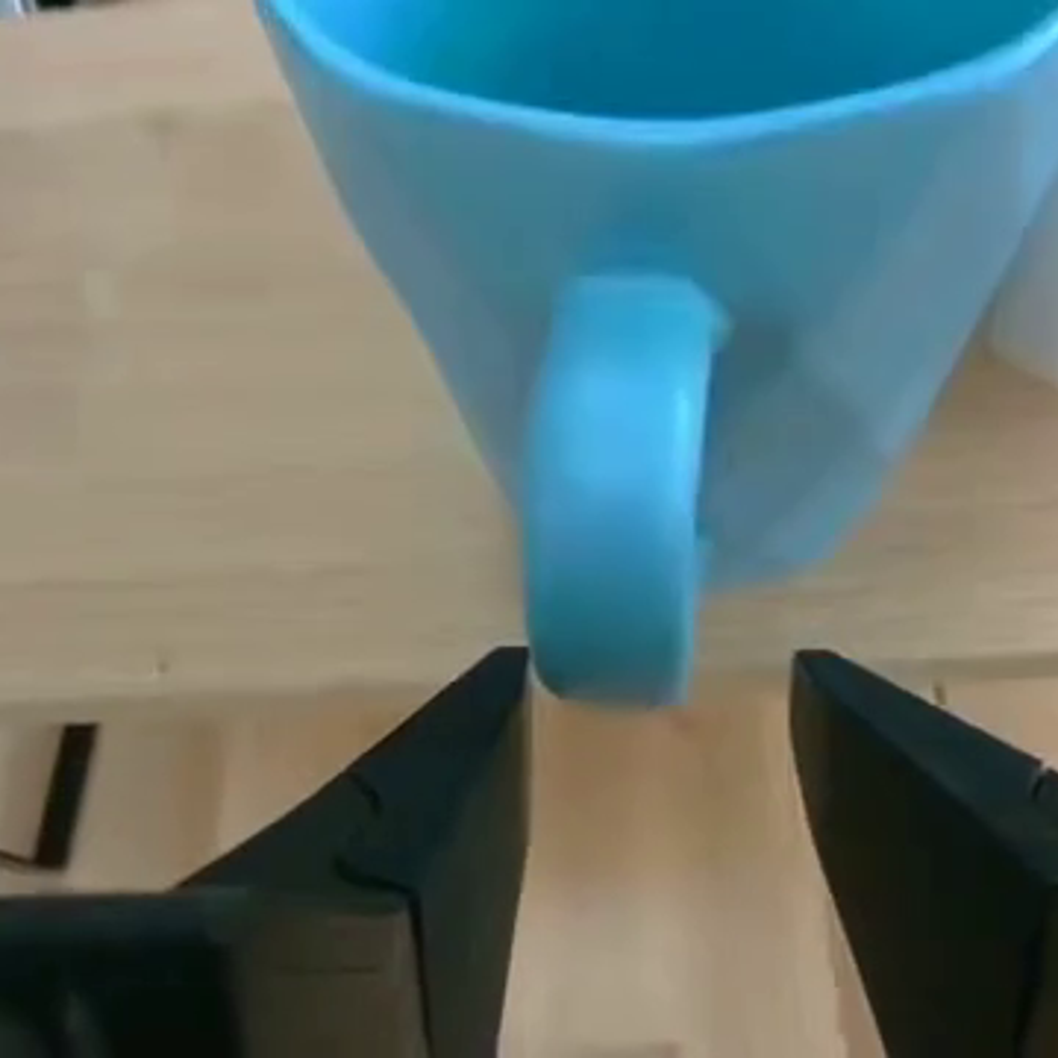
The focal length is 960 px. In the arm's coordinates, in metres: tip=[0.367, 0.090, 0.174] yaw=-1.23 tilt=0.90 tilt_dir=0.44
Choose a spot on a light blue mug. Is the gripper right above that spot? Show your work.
Light blue mug: at (671, 218)
Spot straight below the gripper: (687, 685)
Offset right in the picture ≈ 0.002 m
Offset up in the picture ≈ 0.018 m
Picture right, in the arm's axes = (cos(yaw), sin(yaw)) = (cos(-1.23), sin(-1.23)) = (0.334, -0.942)
Picture up, in the arm's axes = (-sin(yaw), cos(yaw)) = (0.942, 0.334)
Move = offset right · picture right + offset up · picture up = 0.002 · (0.334, -0.942) + 0.018 · (0.942, 0.334) = (0.018, 0.004) m
New position = tip + move = (0.367, 0.090) + (0.018, 0.004) = (0.385, 0.094) m
Distance to move = √(0.018² + 0.004²) = 0.018 m
Lined up (within 0.02 m)? 0.018 < 0.02, so yes
